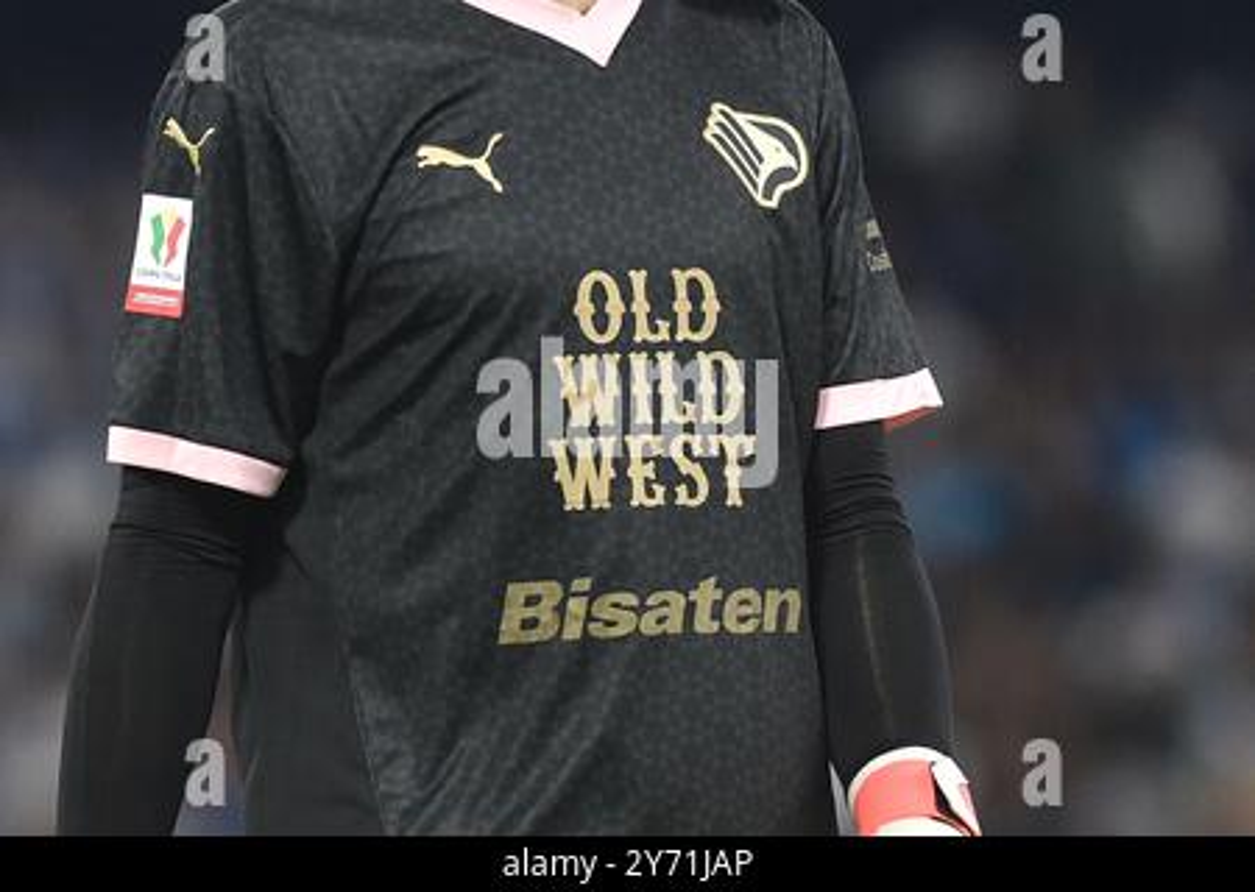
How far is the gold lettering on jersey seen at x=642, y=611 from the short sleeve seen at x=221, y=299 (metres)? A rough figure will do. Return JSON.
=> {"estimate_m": 0.4}
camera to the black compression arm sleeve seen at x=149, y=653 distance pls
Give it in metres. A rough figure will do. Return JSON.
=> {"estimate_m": 3.0}
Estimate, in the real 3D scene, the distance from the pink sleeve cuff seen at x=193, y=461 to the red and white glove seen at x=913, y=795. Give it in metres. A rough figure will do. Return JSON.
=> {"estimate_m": 0.6}
